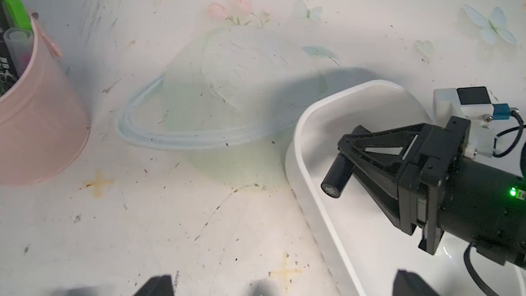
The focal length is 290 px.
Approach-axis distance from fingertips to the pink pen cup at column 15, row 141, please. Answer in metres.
0.102m
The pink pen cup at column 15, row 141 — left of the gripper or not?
Yes
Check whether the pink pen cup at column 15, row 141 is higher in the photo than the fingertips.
Yes
